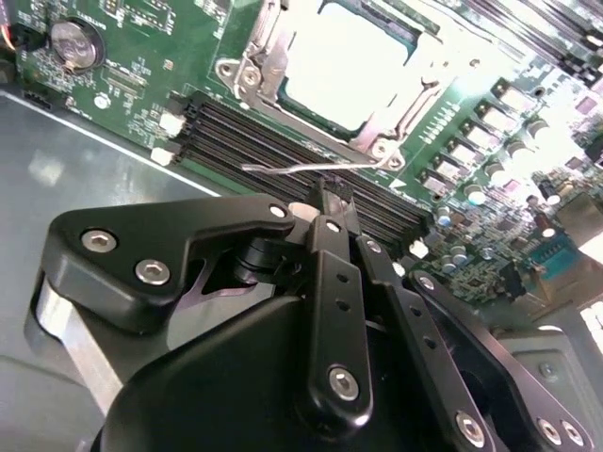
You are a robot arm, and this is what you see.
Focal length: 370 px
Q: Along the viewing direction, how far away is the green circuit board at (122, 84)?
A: 7.2 inches.
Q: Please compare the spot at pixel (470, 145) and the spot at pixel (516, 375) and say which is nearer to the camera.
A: The spot at pixel (516, 375).
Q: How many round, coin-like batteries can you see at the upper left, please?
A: Just one, please note.
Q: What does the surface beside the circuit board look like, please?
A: It is a smooth, grey, slightly shiny surface that looks like metal.
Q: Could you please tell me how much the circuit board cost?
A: Sorry, the photo can't show that.
